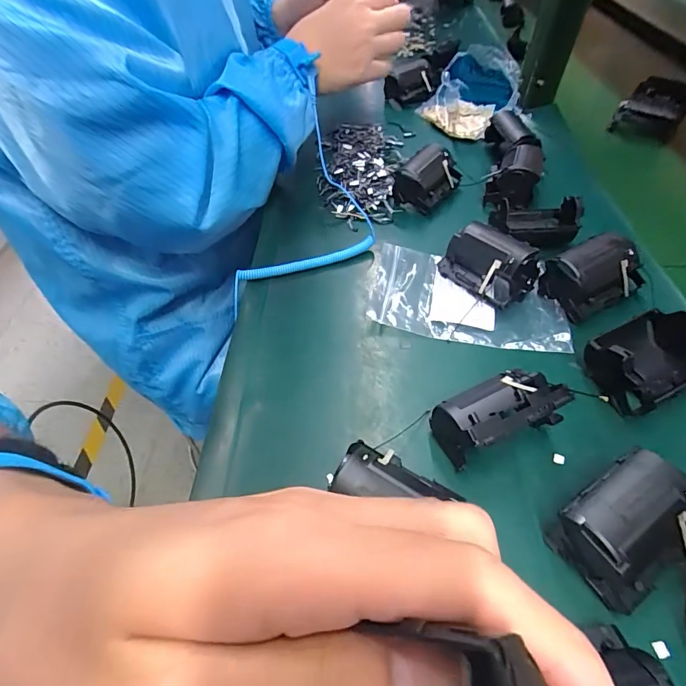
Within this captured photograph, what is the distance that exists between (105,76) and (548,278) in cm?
34.4

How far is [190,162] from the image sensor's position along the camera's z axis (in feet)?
1.030

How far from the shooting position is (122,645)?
0.264 feet

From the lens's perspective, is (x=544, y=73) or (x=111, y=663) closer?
(x=111, y=663)

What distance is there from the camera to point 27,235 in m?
0.386

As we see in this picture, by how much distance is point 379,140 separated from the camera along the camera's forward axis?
523mm

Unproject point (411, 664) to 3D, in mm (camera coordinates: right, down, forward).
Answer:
(15, 71, 90)

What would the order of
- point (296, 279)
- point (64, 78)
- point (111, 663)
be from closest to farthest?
point (111, 663) < point (64, 78) < point (296, 279)

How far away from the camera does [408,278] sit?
1.181ft

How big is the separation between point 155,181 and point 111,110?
51mm

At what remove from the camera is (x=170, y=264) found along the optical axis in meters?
0.427

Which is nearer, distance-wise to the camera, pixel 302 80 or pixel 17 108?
pixel 17 108

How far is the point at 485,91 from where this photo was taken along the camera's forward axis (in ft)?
1.805

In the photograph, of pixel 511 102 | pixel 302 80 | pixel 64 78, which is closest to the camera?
pixel 64 78

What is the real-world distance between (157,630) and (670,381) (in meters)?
0.333

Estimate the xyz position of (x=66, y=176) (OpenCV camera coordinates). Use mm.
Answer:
(-206, -124, 304)

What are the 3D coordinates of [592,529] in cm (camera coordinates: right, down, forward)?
(11.8, 8.8, 19.4)

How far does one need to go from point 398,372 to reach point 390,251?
126 mm

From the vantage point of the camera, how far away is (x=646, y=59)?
106.4cm

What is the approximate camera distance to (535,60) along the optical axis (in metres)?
0.515

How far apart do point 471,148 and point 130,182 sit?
41.5 centimetres

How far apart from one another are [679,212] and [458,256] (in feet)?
1.340

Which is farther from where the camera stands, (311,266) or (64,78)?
(311,266)
